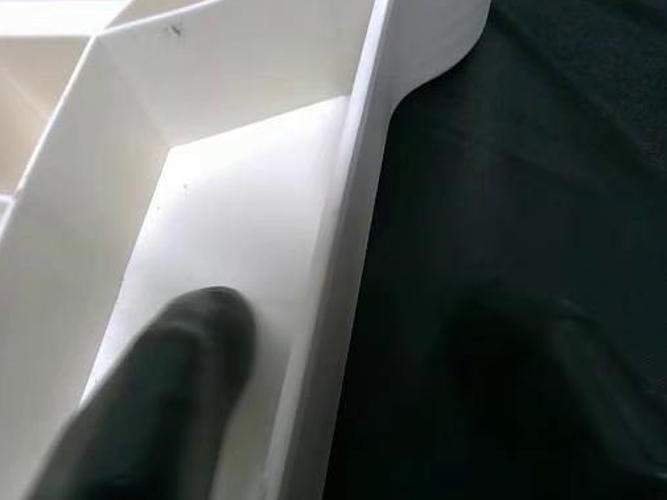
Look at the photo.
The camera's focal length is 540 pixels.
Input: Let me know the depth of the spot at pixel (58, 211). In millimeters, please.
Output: roughly 113 millimeters
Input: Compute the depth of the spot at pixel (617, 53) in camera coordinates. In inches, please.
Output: roughly 5.7 inches
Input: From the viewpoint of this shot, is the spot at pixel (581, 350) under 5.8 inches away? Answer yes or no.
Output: yes
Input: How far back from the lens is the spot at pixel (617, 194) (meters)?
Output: roughly 0.120 meters
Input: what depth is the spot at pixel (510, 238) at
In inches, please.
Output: roughly 4.7 inches
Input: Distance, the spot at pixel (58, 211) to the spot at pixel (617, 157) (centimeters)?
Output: roughly 12.6 centimeters
